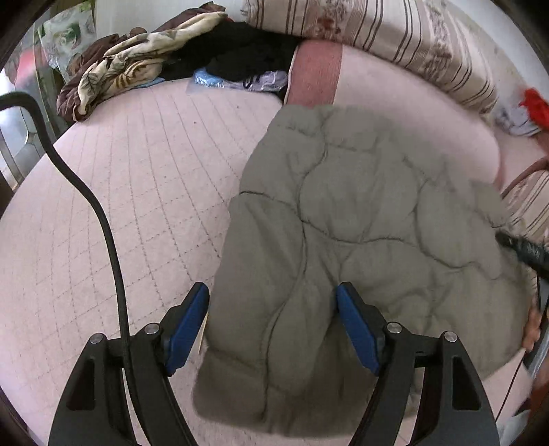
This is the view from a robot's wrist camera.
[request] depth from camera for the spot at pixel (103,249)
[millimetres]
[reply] 173 mm.
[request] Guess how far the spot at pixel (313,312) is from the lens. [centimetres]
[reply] 10.9 cm.
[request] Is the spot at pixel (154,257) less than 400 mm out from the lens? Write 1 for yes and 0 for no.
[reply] 1
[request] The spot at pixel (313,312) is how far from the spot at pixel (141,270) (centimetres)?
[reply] 16.3 cm.
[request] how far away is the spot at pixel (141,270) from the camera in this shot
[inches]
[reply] 6.8 in.
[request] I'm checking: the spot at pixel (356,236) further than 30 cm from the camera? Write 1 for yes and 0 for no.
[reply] 0
